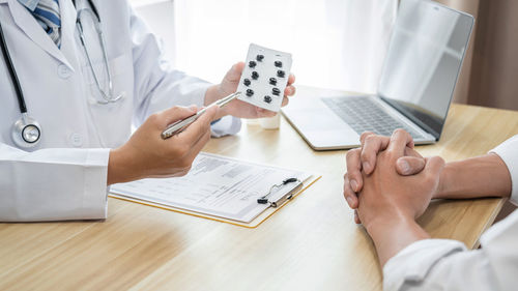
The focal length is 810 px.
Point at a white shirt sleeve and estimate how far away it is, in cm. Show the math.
Position in the image: (165, 81)
Edge pixels: (130, 7), (219, 136)
Size in the image = √((219 − 130)² + (136 − 7)²) = 157 px
Physical size ≈ 26.3 cm
Depth = focal length × physical size ÷ size in the image = 810 × 26.3 ÷ 157 = 135.7 cm
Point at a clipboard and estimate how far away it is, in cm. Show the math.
Position in the image: (221, 190)
Edge pixels: (109, 194), (318, 177)
Size in the image = √((318 − 109)² + (194 − 177)²) = 210 px
Physical size ≈ 28.5 cm
Depth = focal length × physical size ÷ size in the image = 810 × 28.5 ÷ 210 = 109.9 cm
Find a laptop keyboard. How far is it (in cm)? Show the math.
Position in the image: (367, 116)
Edge pixels: (321, 98), (423, 137)
Size in the image = √((423 − 321)² + (137 − 98)²) = 109 px
Physical size ≈ 18.7 cm
Depth = focal length × physical size ÷ size in the image = 810 × 18.7 ÷ 109 = 139.0 cm
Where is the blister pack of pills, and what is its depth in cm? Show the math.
Position in the image: (264, 77)
Edge pixels: (260, 107), (268, 49)
Size in the image = √((268 − 260)² + (107 − 49)²) = 59 px
Physical size ≈ 8.6 cm
Depth = focal length × physical size ÷ size in the image = 810 × 8.6 ÷ 59 = 118.1 cm
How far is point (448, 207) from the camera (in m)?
1.067
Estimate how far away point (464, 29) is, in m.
1.250
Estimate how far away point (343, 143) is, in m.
1.263
